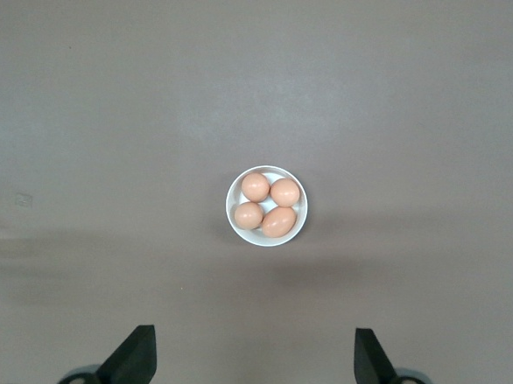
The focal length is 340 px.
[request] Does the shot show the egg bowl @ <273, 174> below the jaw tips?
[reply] No.
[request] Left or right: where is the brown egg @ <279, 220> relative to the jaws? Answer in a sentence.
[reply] For the brown egg @ <279, 220>, it's right.
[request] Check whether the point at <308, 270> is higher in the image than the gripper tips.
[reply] Yes.
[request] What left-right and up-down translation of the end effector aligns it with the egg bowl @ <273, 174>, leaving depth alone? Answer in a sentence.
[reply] That's 0.1 inches right and 2.9 inches up.
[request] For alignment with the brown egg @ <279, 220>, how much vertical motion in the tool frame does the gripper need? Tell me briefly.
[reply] Just 0.3 inches up.
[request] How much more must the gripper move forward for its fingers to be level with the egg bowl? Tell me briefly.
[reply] 14.1 inches from the fingertips.
